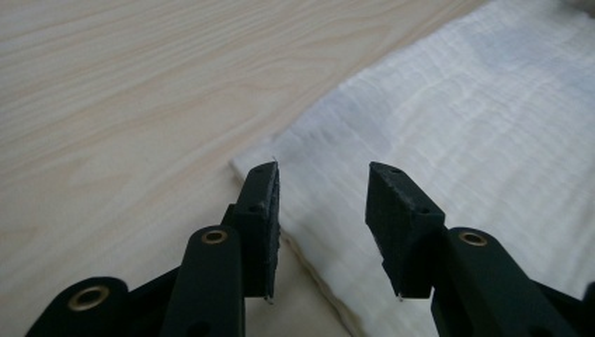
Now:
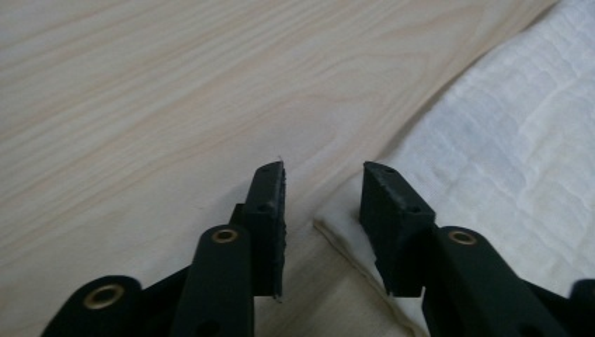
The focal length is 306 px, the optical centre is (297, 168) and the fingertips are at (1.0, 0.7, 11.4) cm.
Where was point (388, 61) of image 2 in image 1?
[305, 61]
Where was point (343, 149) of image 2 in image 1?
[260, 123]
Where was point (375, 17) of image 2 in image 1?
[302, 30]
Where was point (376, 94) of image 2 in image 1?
[294, 86]
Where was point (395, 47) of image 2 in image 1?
[312, 52]
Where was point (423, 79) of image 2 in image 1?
[332, 76]
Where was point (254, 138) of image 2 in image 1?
[194, 113]
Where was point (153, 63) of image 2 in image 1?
[121, 57]
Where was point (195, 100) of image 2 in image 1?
[152, 85]
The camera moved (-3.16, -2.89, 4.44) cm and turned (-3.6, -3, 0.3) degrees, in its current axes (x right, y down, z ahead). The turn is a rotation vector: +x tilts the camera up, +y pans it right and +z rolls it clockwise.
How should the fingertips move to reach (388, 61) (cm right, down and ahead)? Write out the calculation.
In image 1: (305, 61)
Lens distortion: small
With the camera's turn undone = (305, 61) rotated by (3.6, 3, -0.3) degrees = (321, 38)
Parallax in x = 321 - 388 = -67 px
Pixels from centre = 321 - 297 = 24 px
Depth = (focal length × move right - pixels from centre × move ahead) / parallax = (306 × (-3.16) - 24 × 4.44) / (-67) = (-966.96 - 106.56) / (-67) = -1073.52 / (-67) = 16.0 cm
Right of the camera = (x - centre x) × depth / focal length = (388 - 297) × 16.0 / 306 = 4.8 cm
Down from the camera = (y - centre y) × depth / focal length = (61 - 168) × 16.0 / 306 = -5.6 cm
Offset = (right, down, depth) - fingertips = (4.8, -5.6, 16.0) - (1.0, 0.7, 11.4) = (3.8, -6.3, 4.6) cm
Between the fingers? no
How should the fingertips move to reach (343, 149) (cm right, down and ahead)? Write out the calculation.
In image 1: (260, 123)
Lens distortion: small
With the camera's turn undone = (260, 123) rotated by (3.6, 3, -0.3) degrees = (276, 104)
Parallax in x = 276 - 343 = -67 px
Pixels from centre = 276 - 297 = -21 px
Depth = (focal length × move right - pixels from centre × move ahead) / parallax = (306 × (-3.16) - (-21) × 4.44) / (-67) = (-966.96 - (-93.24)) / (-67) = -873.72 / (-67) = 13.0 cm
Right of the camera = (x - centre x) × depth / focal length = (343 - 297) × 13.0 / 306 = 2.0 cm
Down from the camera = (y - centre y) × depth / focal length = (149 - 168) × 13.0 / 306 = -0.8 cm
Offset = (right, down, depth) - fingertips = (2.0, -0.8, 13.0) - (1.0, 0.7, 11.4) = (1.0, -1.5, 1.6) cm
Between the fingers? no
